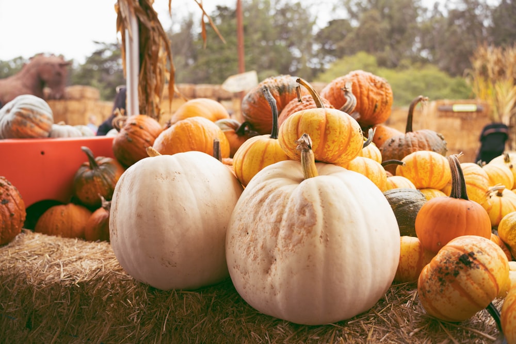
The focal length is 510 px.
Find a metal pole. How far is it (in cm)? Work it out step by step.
Position in the image: (132, 66)
Endpoints: (130, 13), (132, 114)
Size in pixels = √((132 - 130)² + (114 - 13)²) = 101 px
Actual size ≈ 37.7 cm
Depth = focal length × actual size / size in pixels = 510 × 37.7 / 101 = 190.4 cm
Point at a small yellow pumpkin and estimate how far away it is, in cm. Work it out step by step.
Position in the image: (463, 278)
Endpoints: (424, 308), (501, 248)
Size in pixels = √((501 - 424)² + (308 - 248)²) = 98 px
Actual size ≈ 17.3 cm
Depth = focal length × actual size / size in pixels = 510 × 17.3 / 98 = 90.0 cm
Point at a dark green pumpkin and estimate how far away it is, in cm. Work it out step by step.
Position in the image: (96, 179)
Endpoints: (83, 205), (107, 157)
Size in pixels = √((107 - 83)² + (205 - 157)²) = 54 px
Actual size ≈ 17.8 cm
Depth = focal length × actual size / size in pixels = 510 × 17.8 / 54 = 168.1 cm
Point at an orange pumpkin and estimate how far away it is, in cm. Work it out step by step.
Position in the image: (451, 215)
Endpoints: (427, 249), (465, 187)
Size in pixels = √((465 - 427)² + (249 - 187)²) = 73 px
Actual size ≈ 14.9 cm
Depth = focal length × actual size / size in pixels = 510 × 14.9 / 73 = 104.1 cm
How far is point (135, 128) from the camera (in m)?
1.634
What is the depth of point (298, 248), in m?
0.906
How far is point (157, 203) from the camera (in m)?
1.030
